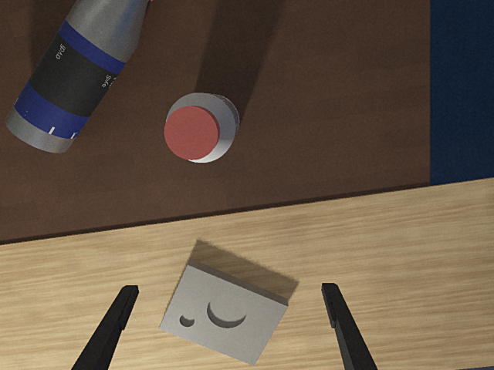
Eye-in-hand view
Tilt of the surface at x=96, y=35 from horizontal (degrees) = 18
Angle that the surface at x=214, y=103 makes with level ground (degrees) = 65
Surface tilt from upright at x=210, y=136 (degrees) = 90
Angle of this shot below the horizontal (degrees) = 75
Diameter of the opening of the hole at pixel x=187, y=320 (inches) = 0.6
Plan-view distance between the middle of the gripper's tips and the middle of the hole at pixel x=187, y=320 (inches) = 5.1
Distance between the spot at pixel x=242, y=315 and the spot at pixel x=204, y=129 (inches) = 8.3
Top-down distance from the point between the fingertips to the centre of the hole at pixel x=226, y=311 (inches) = 4.3
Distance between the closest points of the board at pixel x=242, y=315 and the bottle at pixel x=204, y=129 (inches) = 4.3
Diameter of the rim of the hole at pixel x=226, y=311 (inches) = 1.5
